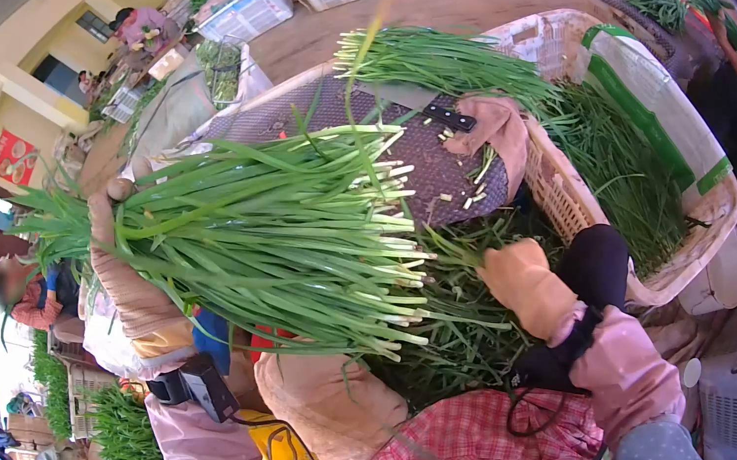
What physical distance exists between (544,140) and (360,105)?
0.372 metres

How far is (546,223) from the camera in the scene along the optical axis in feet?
2.158

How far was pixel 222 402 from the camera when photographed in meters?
0.214

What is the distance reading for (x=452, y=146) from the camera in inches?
19.32

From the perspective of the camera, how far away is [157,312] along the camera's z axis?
0.658ft

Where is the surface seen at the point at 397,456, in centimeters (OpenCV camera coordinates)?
(5.0, 32.0, 34.4)

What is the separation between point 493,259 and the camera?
37.5 centimetres

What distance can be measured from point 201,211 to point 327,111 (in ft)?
1.588

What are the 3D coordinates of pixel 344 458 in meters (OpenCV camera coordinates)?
(-0.028, 0.337, 0.355)

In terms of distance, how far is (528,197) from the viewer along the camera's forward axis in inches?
26.76

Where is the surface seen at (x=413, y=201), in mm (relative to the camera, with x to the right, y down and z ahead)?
(72, -45, 481)

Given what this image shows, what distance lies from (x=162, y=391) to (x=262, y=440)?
356mm

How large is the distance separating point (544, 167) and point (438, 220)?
0.922 feet

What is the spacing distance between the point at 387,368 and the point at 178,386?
16.28 inches

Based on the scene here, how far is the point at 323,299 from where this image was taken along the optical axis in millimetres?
264

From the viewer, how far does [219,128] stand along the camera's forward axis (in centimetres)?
74.2

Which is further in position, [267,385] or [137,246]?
[267,385]

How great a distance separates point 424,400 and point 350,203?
372 mm

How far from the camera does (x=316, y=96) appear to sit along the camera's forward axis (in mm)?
644
